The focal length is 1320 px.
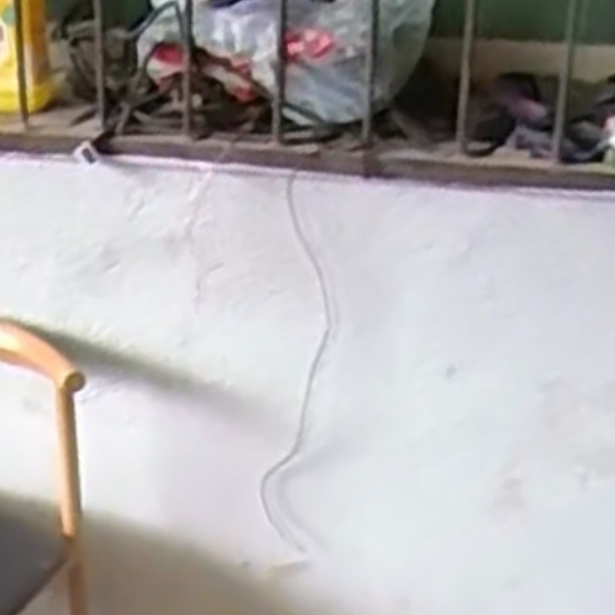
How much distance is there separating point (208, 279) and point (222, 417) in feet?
0.660

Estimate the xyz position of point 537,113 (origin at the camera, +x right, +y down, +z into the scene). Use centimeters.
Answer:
(27.8, -23.6, 168.4)

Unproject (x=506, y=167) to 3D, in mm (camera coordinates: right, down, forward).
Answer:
(229, -161, 1588)

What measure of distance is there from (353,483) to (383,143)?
1.483 feet

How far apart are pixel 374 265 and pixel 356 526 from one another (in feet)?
1.254

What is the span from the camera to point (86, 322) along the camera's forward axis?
1.732 metres

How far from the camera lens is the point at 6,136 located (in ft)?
5.523

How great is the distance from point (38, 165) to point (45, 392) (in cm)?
32.0

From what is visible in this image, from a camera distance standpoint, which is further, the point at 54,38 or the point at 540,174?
the point at 54,38

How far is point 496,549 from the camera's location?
69.65 inches

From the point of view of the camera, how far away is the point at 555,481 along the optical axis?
170.7cm

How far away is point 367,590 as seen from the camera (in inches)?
72.36

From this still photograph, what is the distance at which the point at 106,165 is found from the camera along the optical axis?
1678mm

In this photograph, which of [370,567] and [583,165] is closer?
[583,165]

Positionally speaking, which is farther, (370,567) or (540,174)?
(370,567)

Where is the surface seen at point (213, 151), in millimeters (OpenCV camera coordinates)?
(-116, -192, 1640)

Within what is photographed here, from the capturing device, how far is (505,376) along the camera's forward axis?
1669mm

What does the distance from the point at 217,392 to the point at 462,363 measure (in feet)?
1.069

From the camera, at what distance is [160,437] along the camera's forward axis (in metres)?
1.802

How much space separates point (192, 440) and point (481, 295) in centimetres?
44.4

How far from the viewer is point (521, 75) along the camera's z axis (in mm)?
1701
